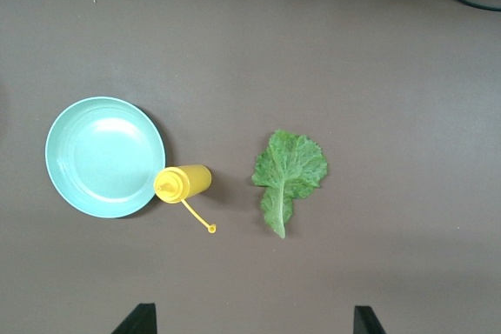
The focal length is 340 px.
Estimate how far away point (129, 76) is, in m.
0.556
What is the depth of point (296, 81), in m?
0.553
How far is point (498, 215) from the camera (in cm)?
57.3
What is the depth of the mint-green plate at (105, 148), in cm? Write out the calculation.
Real span ≈ 19.6 cm
Opposite edges: (83, 211), (124, 102)
Span in the image = sqrt((124 - 83)^2 + (211 - 102)^2) = 116 px
Distance = focal length * real span / span in the image = 340 * 19.6 / 116 = 57.4 cm
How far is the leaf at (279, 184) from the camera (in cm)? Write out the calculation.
Real span ≈ 13.9 cm
Opposite edges: (262, 209), (310, 139)
Span in the image = sqrt((310 - 262)^2 + (209 - 139)^2) = 85 px
Distance = focal length * real span / span in the image = 340 * 13.9 / 85 = 55.6 cm
